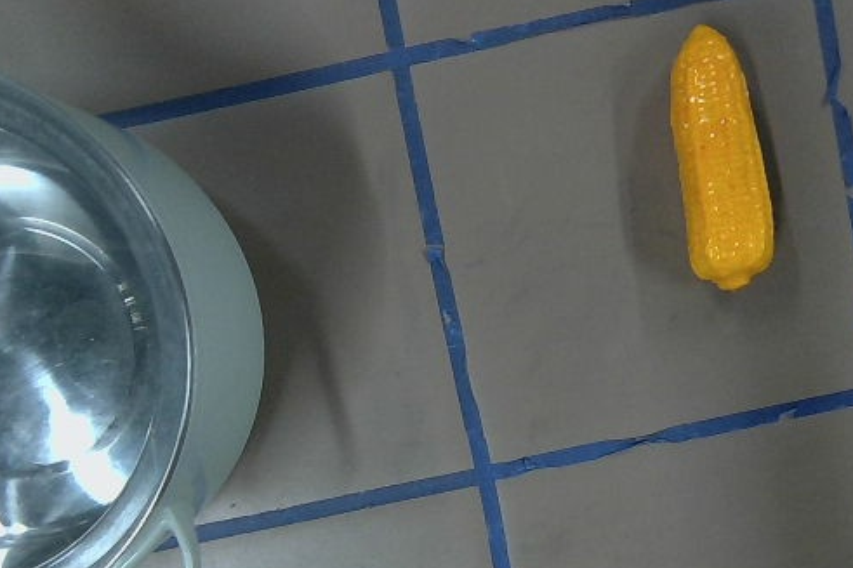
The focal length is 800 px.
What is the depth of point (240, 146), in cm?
44.4
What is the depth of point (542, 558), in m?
0.465
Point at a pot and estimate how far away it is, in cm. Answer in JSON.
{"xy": [82, 320], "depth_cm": 41.5}
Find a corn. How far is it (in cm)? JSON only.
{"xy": [727, 204], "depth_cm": 41.2}
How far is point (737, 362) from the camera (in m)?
0.456
